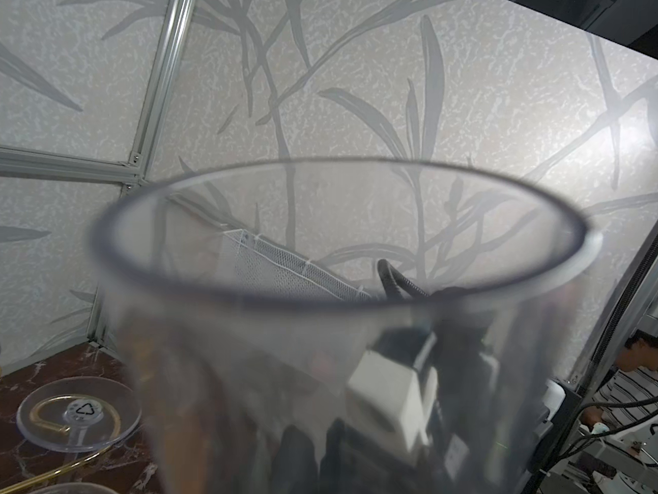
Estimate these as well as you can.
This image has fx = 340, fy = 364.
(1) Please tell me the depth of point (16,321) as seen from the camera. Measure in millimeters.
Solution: 683 millimeters
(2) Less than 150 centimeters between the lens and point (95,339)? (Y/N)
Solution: Y
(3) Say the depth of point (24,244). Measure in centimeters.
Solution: 64.7 centimeters
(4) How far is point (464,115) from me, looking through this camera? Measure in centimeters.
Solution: 66.2 centimeters
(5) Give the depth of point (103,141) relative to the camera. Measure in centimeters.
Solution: 71.8 centimeters
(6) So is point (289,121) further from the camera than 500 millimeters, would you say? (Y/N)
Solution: Y
